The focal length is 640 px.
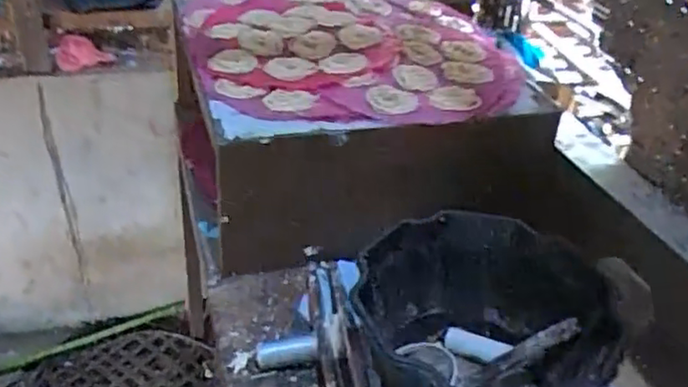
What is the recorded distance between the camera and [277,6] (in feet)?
4.068

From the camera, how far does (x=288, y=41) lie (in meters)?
1.070

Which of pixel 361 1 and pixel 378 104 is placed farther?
pixel 361 1

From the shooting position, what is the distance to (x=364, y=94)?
37.74 inches

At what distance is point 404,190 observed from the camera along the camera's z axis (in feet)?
3.059

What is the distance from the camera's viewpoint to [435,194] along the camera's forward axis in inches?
37.02

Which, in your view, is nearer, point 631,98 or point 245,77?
point 245,77

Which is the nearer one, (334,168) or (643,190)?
(334,168)

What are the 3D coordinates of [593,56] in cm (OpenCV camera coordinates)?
(57.2, -31.4, 148.0)

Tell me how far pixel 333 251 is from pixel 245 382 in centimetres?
25.8

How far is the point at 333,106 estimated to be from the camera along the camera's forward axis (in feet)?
3.053

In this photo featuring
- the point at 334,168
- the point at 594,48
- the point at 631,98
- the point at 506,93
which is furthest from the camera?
the point at 594,48

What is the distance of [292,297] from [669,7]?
2.488 feet

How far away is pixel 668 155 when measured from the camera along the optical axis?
42.55 inches

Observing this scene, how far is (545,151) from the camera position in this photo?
0.961 m

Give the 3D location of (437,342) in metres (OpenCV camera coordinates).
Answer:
(0.121, 0.193, 0.839)

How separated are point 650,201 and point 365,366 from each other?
23.98 inches

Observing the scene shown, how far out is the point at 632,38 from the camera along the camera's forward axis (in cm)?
115.4

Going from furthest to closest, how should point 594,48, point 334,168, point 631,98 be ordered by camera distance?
1. point 594,48
2. point 631,98
3. point 334,168

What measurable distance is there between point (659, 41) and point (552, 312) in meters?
0.550

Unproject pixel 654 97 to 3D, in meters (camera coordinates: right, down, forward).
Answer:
(0.534, -0.166, 1.116)

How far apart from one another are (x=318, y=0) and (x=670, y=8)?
61.8cm

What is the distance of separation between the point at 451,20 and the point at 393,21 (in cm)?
12.7
